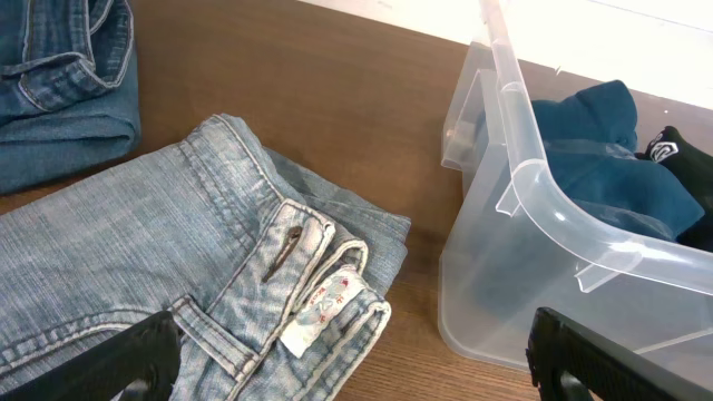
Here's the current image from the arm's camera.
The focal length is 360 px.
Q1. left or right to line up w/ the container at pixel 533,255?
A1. right

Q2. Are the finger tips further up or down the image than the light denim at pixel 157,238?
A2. down

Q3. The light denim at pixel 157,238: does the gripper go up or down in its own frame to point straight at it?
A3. down

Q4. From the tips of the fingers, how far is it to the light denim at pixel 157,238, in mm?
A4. 142 millimetres

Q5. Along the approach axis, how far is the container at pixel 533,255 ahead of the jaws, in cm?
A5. 5.2 centimetres

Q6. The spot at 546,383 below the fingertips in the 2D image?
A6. yes

